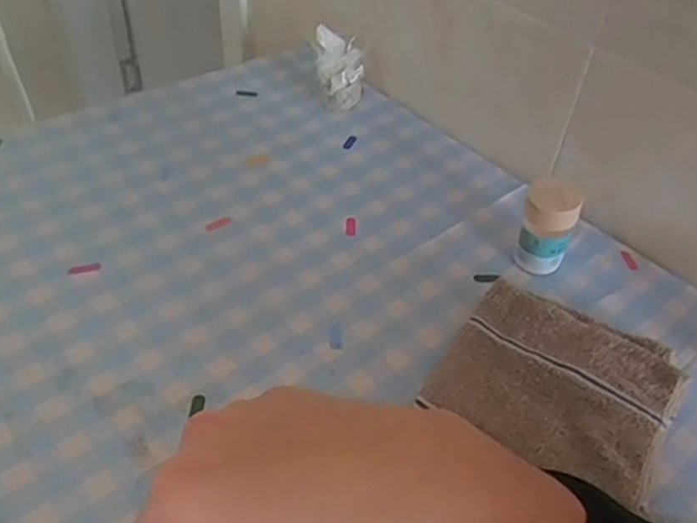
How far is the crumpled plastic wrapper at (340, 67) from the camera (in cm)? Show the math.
Opposite edges: (337, 34), (334, 109)
True size ≈ 9.0 cm
Apparent size = √((337 - 334)² + (109 - 34)²) = 75 px
Focal length ≈ 640 px
Distance from the camera = focal length × true size / apparent size = 640 × 9.0 / 75 = 76.8 cm
